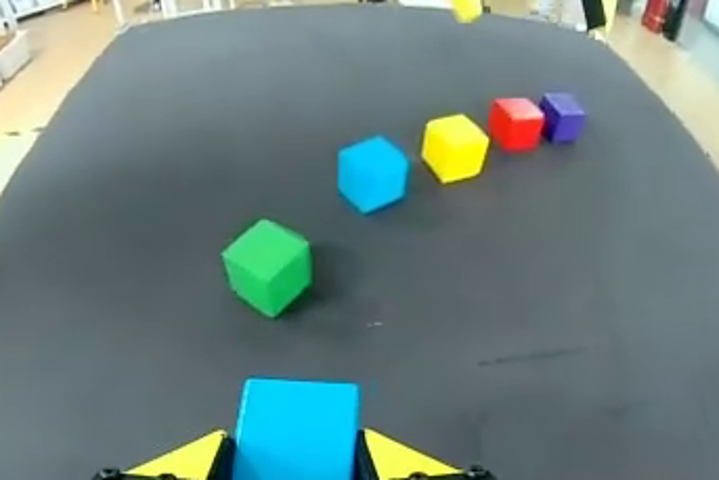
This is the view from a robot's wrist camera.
Question: Shifting the red cube located at (516, 118) which way, left or right in the camera view, would widen the horizontal gap between it and the green cube located at (269, 258)? Format: JSON
Answer: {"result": "right"}

Question: Ranked by vertical place in the image, with rank 1 nearest the top edge, which of the green cube located at (269, 258) or the small solid blue cube located at (372, 166) has the lower-numbered rank? Format: JSON
Answer: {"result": "the small solid blue cube"}

Question: Which one, the green cube located at (269, 258) or the red cube located at (516, 118), is not the rightmost of the two? Format: JSON
Answer: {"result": "the green cube"}

